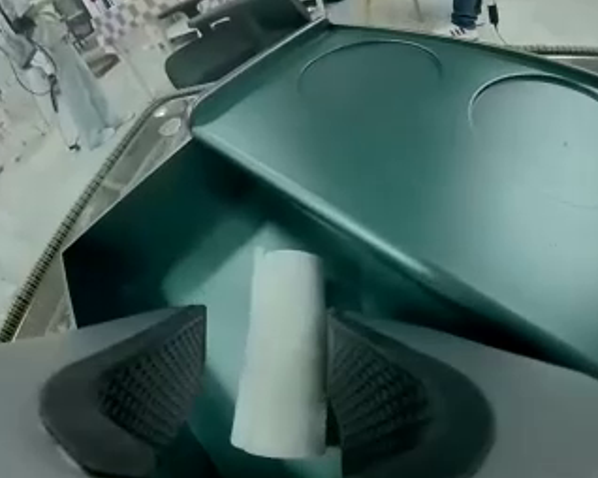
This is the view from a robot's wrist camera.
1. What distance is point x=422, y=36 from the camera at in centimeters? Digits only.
14
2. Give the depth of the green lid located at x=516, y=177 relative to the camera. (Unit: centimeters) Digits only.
9
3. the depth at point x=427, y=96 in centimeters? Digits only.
12
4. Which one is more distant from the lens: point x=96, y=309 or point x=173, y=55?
point x=173, y=55
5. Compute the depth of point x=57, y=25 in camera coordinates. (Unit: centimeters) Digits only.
101
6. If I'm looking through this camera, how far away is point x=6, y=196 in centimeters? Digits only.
188
